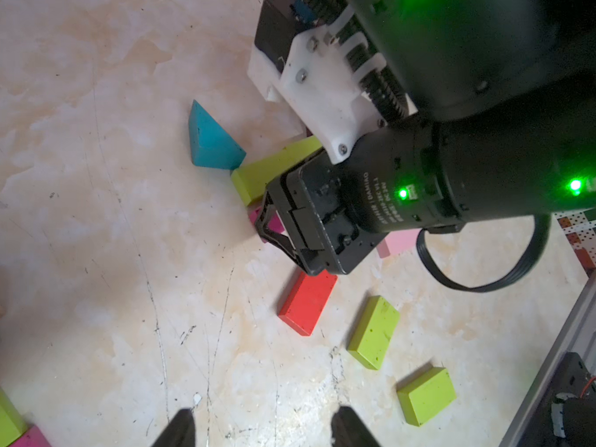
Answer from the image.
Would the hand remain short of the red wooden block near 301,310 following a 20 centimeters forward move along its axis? no
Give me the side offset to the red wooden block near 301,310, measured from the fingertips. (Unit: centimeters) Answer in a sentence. The arm's lateral step to align the jaws with the red wooden block near 301,310 is 3.2 centimeters to the right.
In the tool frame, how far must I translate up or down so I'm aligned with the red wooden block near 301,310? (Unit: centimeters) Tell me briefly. You'd move 6.4 centimeters down.
